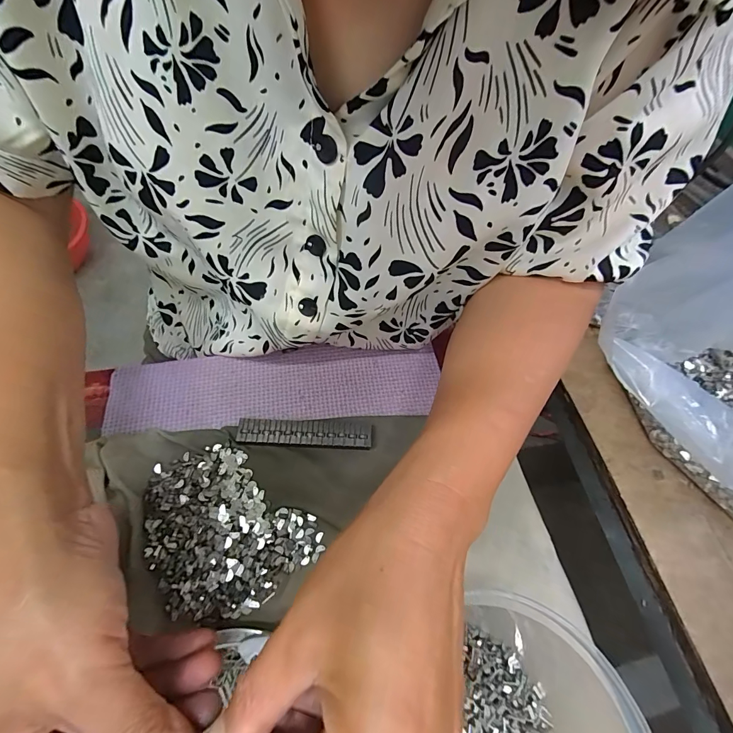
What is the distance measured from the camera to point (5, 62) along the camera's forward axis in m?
0.16

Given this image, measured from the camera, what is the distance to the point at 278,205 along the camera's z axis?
0.20 m

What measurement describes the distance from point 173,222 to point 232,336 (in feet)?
0.32

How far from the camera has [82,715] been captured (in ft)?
0.37

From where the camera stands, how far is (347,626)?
11.5cm

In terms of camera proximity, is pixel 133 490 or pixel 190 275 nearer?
pixel 133 490

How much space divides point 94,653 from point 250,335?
0.20m

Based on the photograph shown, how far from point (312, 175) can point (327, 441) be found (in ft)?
0.57

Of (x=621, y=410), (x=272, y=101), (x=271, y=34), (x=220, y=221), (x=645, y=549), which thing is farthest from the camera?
(x=621, y=410)

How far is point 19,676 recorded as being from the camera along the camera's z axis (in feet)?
0.36

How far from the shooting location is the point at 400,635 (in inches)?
4.44

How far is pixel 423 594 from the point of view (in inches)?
4.83

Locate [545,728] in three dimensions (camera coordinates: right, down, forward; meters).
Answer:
(0.098, 0.198, 0.201)

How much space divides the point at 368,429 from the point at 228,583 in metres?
0.13

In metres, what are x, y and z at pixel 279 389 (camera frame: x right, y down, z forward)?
(-0.072, 0.019, 0.301)

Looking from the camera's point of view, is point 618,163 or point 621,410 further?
point 621,410

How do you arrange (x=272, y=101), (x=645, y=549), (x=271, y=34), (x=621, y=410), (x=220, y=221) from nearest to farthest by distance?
1. (x=271, y=34)
2. (x=272, y=101)
3. (x=220, y=221)
4. (x=645, y=549)
5. (x=621, y=410)

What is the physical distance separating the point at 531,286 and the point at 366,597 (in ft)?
0.60

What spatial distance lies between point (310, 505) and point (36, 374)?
0.562ft

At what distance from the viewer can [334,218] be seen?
7.55 inches

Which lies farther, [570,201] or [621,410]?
[621,410]

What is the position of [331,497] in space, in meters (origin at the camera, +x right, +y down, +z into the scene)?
(-0.025, 0.093, 0.260)

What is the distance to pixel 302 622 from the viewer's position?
0.13 m
